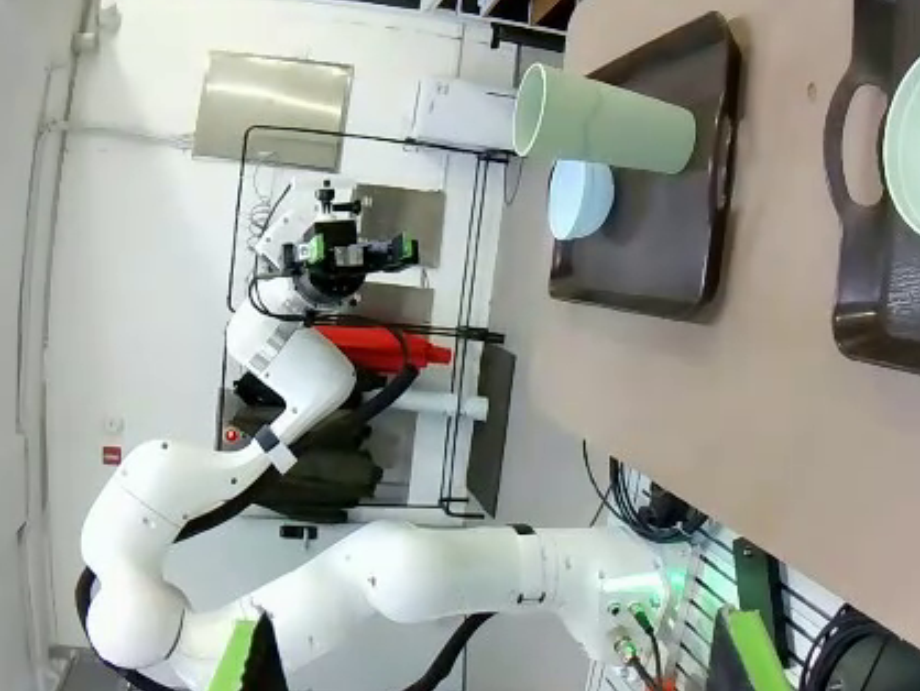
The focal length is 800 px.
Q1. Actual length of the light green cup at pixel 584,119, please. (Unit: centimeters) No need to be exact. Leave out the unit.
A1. 17

